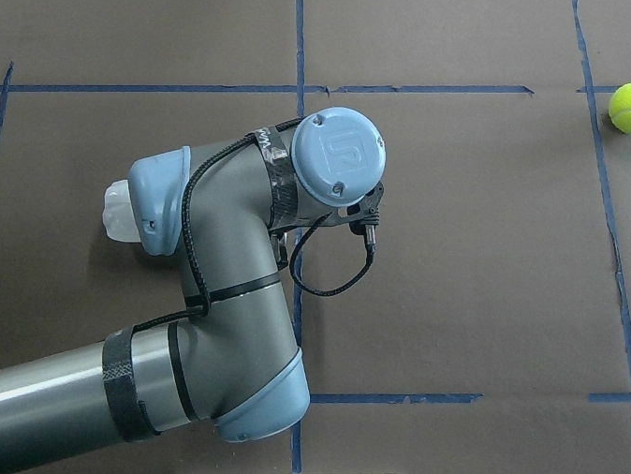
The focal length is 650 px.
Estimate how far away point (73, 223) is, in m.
0.828
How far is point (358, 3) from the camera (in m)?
0.945
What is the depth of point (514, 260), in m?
0.817
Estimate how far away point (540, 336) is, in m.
0.787
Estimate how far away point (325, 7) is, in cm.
94.3
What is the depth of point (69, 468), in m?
0.730
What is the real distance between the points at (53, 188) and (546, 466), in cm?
68.0
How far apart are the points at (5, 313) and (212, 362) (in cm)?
44.2
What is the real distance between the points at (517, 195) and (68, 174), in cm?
58.5
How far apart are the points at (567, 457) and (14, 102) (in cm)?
82.0
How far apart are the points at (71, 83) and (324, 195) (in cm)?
53.8
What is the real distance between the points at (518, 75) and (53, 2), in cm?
66.6
